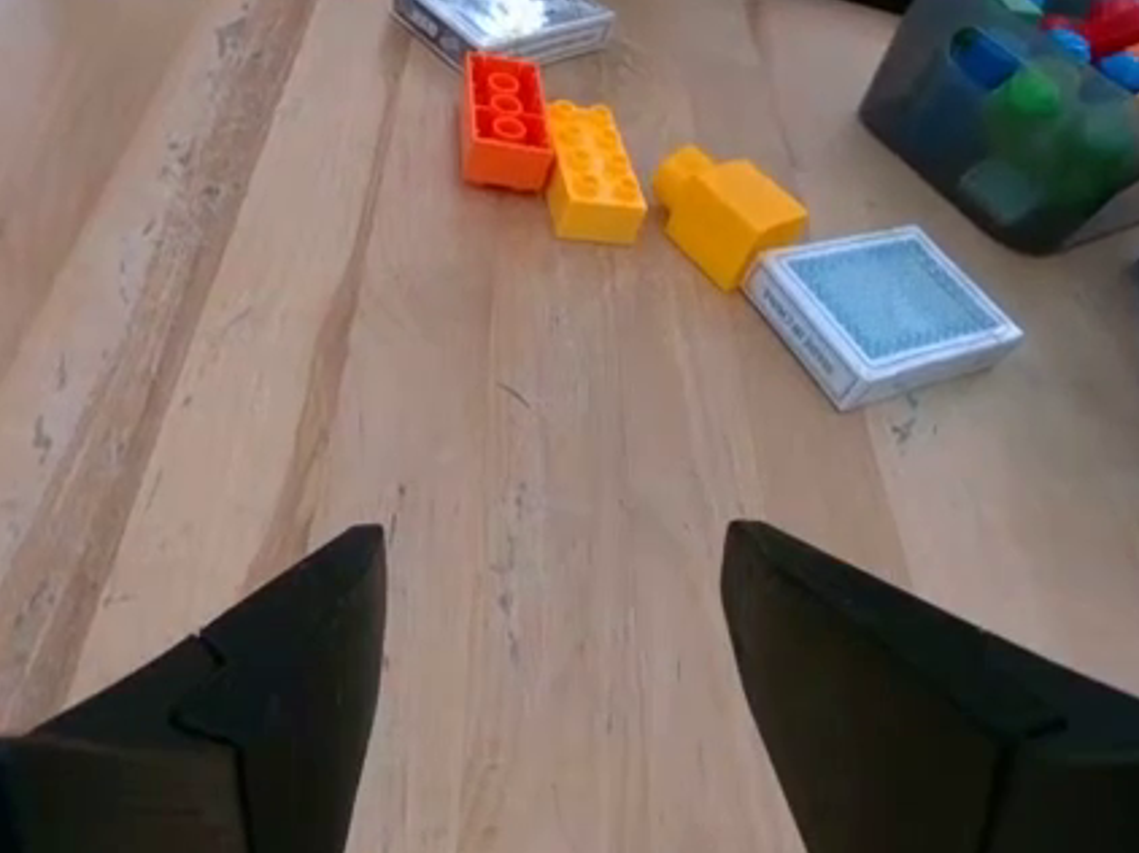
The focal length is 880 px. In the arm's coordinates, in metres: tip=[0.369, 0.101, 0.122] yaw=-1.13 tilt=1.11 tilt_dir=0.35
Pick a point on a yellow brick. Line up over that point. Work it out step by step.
Yellow brick: pixel (600, 209)
Going straight down, the gripper lands at: (424, 850)
Error right in the image ≈ 0.055 m
Error up in the image ≈ 0.220 m
Image right, in the arm's axes = (cos(yaw), sin(yaw)) = (cos(-1.13), sin(-1.13)) = (0.427, -0.904)
Image up, in the arm's axes = (-sin(yaw), cos(yaw)) = (0.904, 0.427)
Move = error right · image right + error up · image up = 0.055 · (0.427, -0.904) + 0.220 · (0.904, 0.427) = (0.222, 0.044) m
Target = tip + move = (0.369, 0.101) + (0.222, 0.044) = (0.591, 0.145) m
Distance to move = √(0.222² + 0.044²) = 0.226 m
Lined up to begin with (within 0.02 m)? 0.226 ≥ 0.02, so no
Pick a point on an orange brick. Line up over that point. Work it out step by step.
Orange brick: pixel (503, 109)
Going straight down, the gripper lands at: (424, 850)
Error right in the image ≈ 0.016 m
Error up in the image ≈ 0.264 m
Image right, in the arm's axes = (cos(yaw), sin(yaw)) = (cos(-1.13), sin(-1.13)) = (0.427, -0.904)
Image up, in the arm's axes = (-sin(yaw), cos(yaw)) = (0.904, 0.427)
Move = error right · image right + error up · image up = 0.016 · (0.427, -0.904) + 0.264 · (0.904, 0.427) = (0.245, 0.098) m
Target = tip + move = (0.369, 0.101) + (0.245, 0.098) = (0.614, 0.199) m
Distance to move = √(0.245² + 0.098²) = 0.264 m
Lined up to begin with (within 0.02 m)? 0.264 ≥ 0.02, so no
